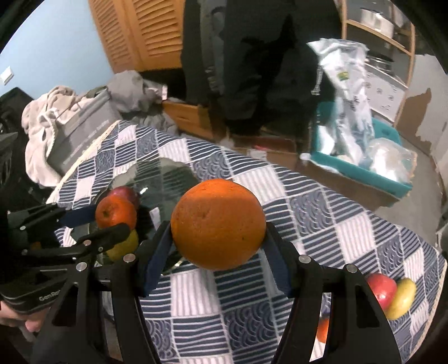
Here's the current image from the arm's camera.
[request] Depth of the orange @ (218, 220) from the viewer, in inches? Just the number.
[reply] 3.5
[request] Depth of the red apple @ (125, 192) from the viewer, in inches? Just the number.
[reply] 11.4
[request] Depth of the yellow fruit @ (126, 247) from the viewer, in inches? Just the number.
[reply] 9.3
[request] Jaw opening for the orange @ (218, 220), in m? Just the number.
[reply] 0.056
